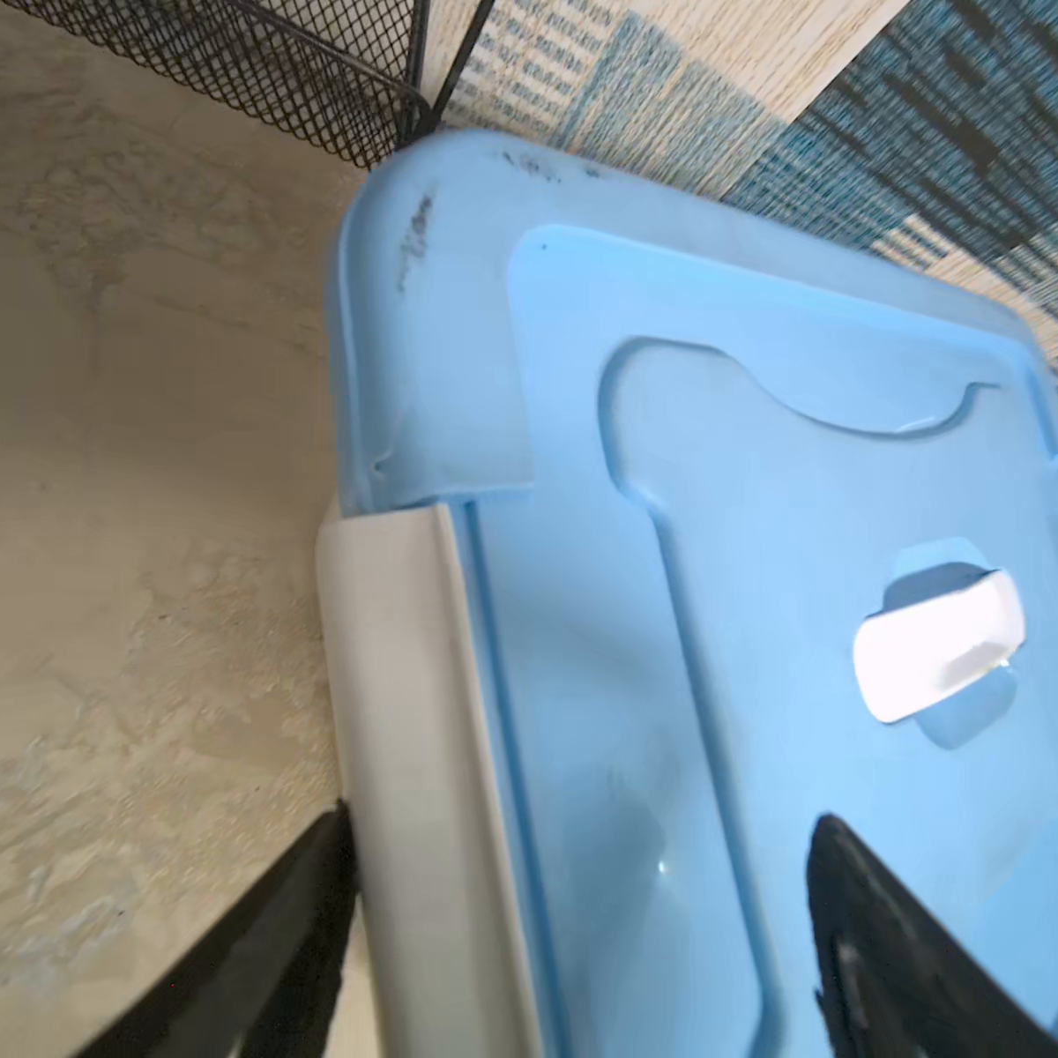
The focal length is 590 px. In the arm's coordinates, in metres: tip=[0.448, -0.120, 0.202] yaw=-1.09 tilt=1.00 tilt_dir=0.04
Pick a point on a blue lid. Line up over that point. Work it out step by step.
Blue lid: pixel (716, 424)
Where the gripper would land: (577, 852)
Gap right in the picture ≈ 0.037 m
Gap up in the picture ≈ 0.083 m
Picture right, in the arm's axes = (cos(yaw), sin(yaw)) = (cos(-1.09), sin(-1.09)) = (0.462, -0.887)
Picture up, in the arm's axes = (-sin(yaw), cos(yaw)) = (0.887, 0.462)
Move = gap right × picture right + gap up × picture up = 0.037 × (0.462, -0.887) + 0.083 × (0.887, 0.462) = (0.091, 0.006) m
New position = tip + move = (0.448, -0.120) + (0.091, 0.006) = (0.539, -0.114) m
Distance to move = √(0.091² + 0.006²) = 0.091 m
Lined up before moving (within 0.02 m)? 0.091 ≥ 0.02, so no
